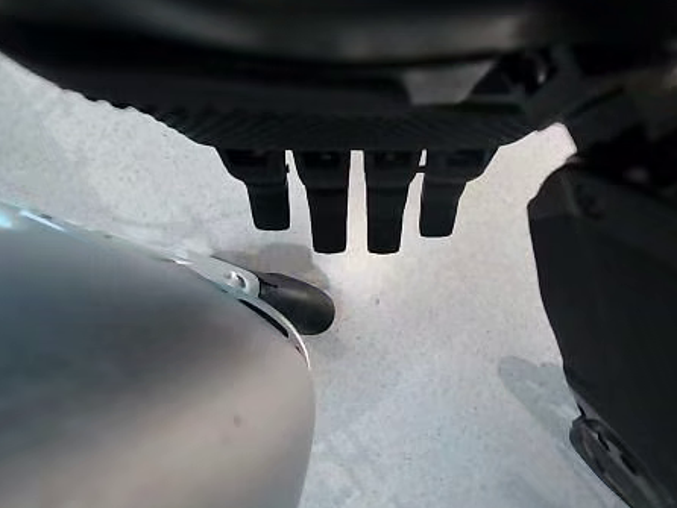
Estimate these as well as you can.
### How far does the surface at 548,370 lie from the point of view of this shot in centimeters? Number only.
59.6

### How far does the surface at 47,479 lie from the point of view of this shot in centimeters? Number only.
8.5

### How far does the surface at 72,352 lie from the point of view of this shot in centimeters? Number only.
10.5

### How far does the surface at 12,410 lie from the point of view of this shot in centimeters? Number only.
8.8

